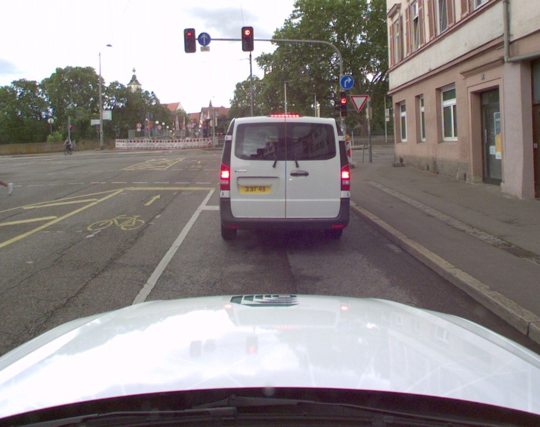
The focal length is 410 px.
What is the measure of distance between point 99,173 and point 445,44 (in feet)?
45.9

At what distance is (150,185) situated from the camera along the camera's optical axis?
12704 mm

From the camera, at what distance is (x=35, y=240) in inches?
248

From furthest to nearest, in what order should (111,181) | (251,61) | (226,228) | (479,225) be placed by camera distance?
(251,61) > (111,181) > (479,225) > (226,228)

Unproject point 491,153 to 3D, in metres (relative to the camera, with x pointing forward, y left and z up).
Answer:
(11.06, -5.96, 1.63)

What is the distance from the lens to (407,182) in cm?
1240

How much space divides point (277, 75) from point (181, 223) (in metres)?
37.7

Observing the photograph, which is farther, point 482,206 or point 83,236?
point 482,206

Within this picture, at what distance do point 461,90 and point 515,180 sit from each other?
3.60m

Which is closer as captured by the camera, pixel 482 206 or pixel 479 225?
pixel 479 225

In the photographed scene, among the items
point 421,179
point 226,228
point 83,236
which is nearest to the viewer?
point 226,228

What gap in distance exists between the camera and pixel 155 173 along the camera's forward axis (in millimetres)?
16195

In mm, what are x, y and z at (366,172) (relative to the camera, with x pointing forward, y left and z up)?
(15542, -3664, 1581)

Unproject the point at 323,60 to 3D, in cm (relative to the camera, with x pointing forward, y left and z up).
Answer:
(4316, -595, 1672)

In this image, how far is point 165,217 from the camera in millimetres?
8046

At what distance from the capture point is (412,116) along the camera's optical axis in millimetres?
16186

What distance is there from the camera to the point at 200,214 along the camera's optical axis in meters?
8.32

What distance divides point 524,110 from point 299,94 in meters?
41.5

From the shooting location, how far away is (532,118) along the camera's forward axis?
8.92 meters

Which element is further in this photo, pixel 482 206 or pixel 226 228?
pixel 482 206

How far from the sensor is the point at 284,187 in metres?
5.57

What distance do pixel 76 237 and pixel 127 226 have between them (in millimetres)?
923

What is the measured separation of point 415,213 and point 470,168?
489 centimetres
